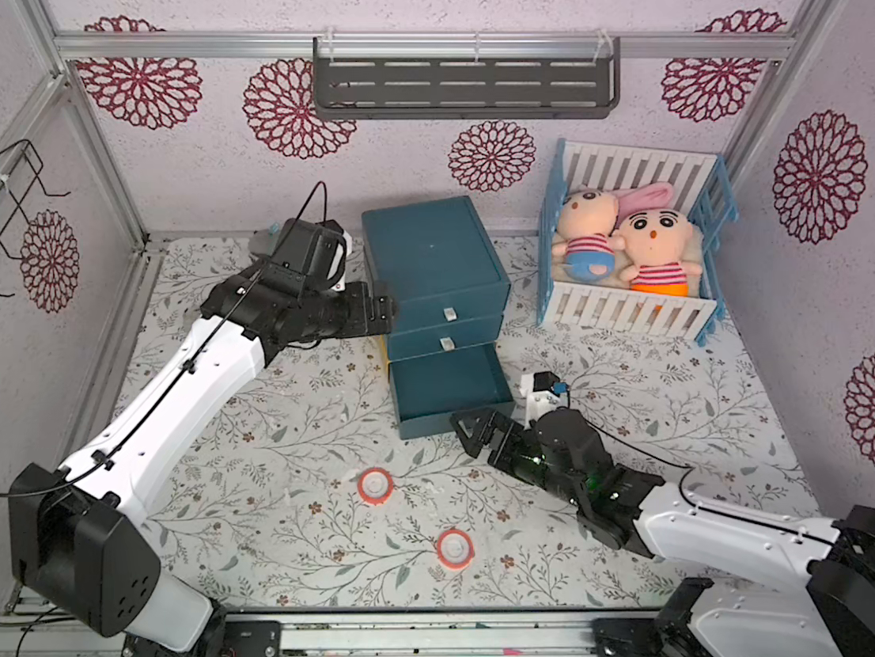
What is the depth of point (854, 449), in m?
0.865
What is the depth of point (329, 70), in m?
0.953
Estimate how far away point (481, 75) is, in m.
0.952
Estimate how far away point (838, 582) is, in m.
0.435
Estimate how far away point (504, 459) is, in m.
0.758
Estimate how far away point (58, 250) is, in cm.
100.2
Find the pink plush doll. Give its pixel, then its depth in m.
(588, 220), 1.074 m
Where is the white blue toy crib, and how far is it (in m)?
(630, 239), 1.043 m
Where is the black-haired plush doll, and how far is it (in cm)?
(653, 236), 102.5 cm
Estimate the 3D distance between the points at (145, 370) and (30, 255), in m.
0.263
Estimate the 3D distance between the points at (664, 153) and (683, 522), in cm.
75.4
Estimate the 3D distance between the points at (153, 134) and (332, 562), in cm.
80.9
